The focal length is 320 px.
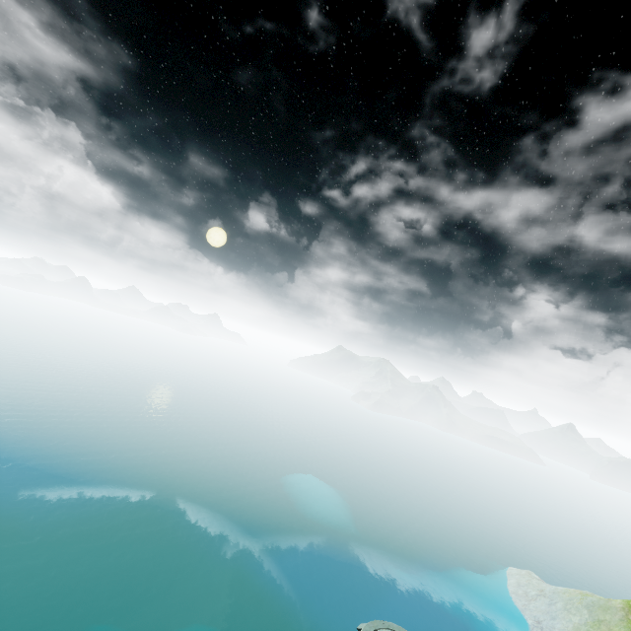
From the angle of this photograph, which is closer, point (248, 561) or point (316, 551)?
point (248, 561)

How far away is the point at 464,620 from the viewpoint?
199ft

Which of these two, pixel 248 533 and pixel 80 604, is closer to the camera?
pixel 80 604

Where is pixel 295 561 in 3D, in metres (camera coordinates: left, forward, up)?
(4.50, 70.19, -54.72)

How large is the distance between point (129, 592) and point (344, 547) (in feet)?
151

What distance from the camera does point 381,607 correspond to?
60438mm

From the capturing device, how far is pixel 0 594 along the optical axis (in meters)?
47.2

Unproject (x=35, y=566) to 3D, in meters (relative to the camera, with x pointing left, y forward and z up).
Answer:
(46.90, 52.75, -41.95)

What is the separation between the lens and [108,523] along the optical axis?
214 feet

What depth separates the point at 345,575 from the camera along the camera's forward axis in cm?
6906

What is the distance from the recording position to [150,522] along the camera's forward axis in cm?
6731

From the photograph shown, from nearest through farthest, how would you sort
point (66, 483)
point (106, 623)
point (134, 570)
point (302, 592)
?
point (106, 623) → point (134, 570) → point (302, 592) → point (66, 483)

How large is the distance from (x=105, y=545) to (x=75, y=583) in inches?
261

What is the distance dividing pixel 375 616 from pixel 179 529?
42762mm

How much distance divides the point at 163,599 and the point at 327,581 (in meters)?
33.7

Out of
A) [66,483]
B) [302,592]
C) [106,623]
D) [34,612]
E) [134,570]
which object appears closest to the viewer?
[106,623]

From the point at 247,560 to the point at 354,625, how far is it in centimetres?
2351

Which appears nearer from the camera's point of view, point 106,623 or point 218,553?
point 106,623

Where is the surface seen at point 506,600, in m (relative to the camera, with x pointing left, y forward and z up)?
(-38.93, 64.38, -58.24)

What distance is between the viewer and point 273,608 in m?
56.4

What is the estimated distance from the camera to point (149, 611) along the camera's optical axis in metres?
46.5

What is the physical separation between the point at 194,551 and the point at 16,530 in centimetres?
3055

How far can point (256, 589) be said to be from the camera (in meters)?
60.4
